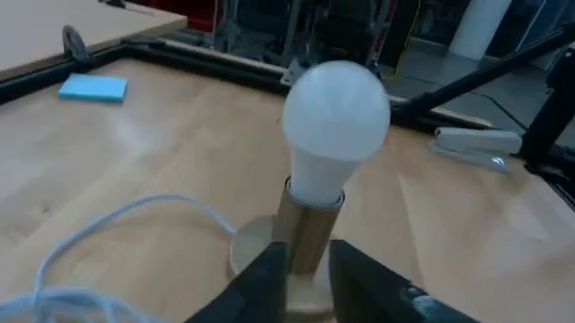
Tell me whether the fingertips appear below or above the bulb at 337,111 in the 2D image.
Below
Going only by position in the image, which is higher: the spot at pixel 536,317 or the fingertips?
The fingertips
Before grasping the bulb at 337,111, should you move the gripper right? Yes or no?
Yes
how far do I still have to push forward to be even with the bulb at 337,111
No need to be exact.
Approx. 0.08 m
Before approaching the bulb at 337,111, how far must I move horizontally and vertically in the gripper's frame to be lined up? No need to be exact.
0.02 m to the right; 0.04 m up
